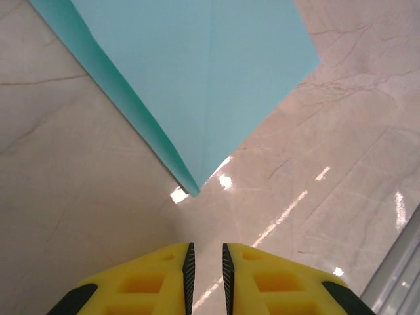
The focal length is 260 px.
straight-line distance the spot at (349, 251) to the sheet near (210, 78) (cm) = 14.8
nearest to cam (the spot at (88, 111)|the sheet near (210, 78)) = spot at (88, 111)
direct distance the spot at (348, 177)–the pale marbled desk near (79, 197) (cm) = 14.9
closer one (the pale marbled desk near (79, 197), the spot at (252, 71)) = pale marbled desk near (79, 197)
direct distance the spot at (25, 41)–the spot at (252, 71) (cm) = 8.0
